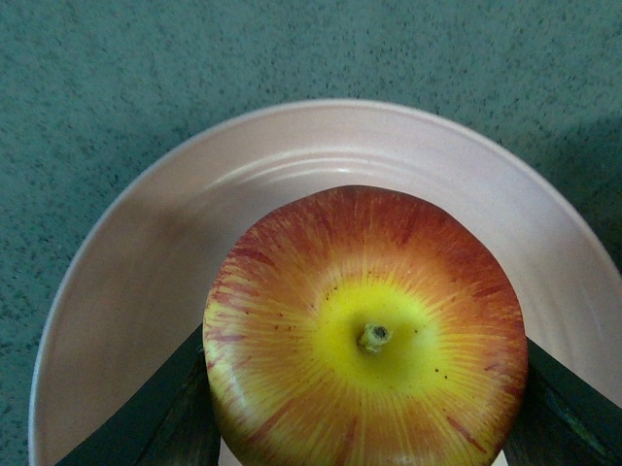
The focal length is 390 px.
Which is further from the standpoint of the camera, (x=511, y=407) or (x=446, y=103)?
(x=446, y=103)

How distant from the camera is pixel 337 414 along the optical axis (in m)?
0.07

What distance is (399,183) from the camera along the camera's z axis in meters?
0.17

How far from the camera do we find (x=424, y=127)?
160mm

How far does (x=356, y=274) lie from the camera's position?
0.07m

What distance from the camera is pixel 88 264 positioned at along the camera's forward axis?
13.3cm

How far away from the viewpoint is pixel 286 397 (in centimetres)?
6.6

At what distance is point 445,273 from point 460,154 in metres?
0.10

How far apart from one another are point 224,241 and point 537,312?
0.13 m

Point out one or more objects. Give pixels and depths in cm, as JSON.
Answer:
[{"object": "apple", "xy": [364, 335], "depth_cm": 7.2}, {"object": "plate", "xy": [146, 263], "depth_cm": 14.7}]

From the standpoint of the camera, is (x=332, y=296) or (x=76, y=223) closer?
(x=332, y=296)

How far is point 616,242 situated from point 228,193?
173mm

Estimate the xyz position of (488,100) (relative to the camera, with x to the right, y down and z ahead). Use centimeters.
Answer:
(9.1, -7.0, 19.6)

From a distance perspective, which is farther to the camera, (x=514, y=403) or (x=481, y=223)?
(x=481, y=223)

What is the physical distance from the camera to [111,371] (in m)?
0.13

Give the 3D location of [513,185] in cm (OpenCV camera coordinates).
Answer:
(7.9, -2.0, 15.0)

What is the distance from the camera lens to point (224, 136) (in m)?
0.15

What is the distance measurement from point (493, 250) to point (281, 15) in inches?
6.64
